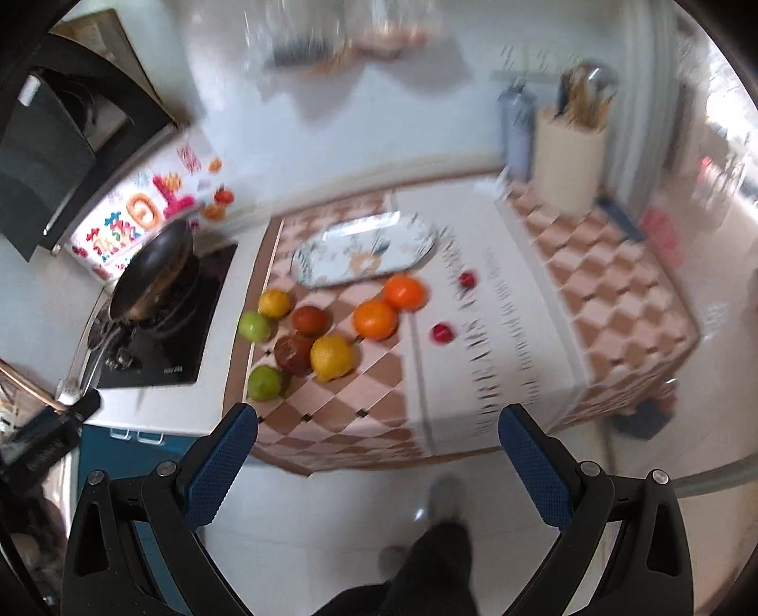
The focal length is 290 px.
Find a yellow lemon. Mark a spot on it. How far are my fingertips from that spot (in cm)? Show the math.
Where the fingertips would meet: at (379, 402), depth: about 12.9 cm
Yellow lemon: at (332, 358), depth: about 38.8 cm
Forward = object depth - fingertip depth = 38.8 - 12.9 = 25.9 cm
Right of the fingertips: about -6.1 cm
Down from the fingertips: about 1.2 cm
Total distance = sqrt(forward^2 + right^2 + down^2) = sqrt(25.9^2 + (-6.1)^2 + 1.2^2) = 26.6 cm
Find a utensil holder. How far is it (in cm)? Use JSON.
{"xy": [571, 161], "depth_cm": 38.7}
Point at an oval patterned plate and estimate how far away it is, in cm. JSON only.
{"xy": [365, 256], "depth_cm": 53.5}
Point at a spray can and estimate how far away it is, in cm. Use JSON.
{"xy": [517, 128], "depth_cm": 46.6}
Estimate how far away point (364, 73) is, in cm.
43.5
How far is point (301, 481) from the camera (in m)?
1.064
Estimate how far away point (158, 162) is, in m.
0.512
